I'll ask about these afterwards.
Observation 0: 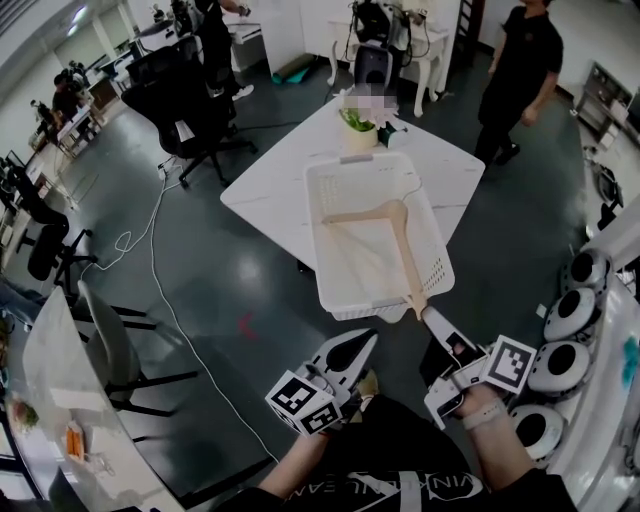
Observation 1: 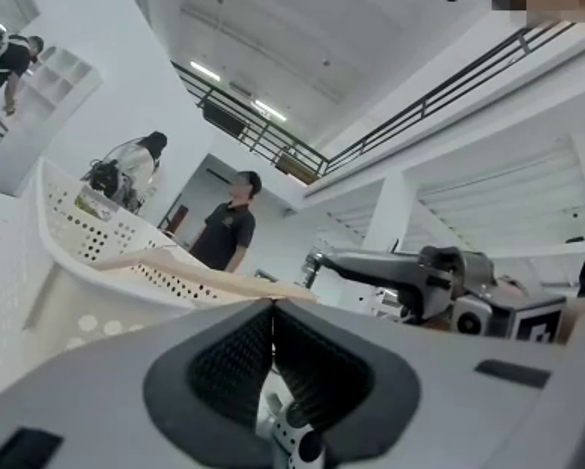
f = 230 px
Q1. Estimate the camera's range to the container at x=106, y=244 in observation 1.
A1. It's roughly 34 centimeters from the lens.

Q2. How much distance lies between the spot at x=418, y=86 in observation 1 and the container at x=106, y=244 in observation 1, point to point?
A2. Close to 462 centimeters.

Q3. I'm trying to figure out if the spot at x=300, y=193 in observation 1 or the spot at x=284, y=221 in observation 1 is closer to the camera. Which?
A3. The spot at x=300, y=193 in observation 1 sits closer.

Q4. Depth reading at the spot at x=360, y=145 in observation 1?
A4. Approximately 374 centimeters.

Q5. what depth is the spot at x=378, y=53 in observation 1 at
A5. It's roughly 363 centimeters from the lens.

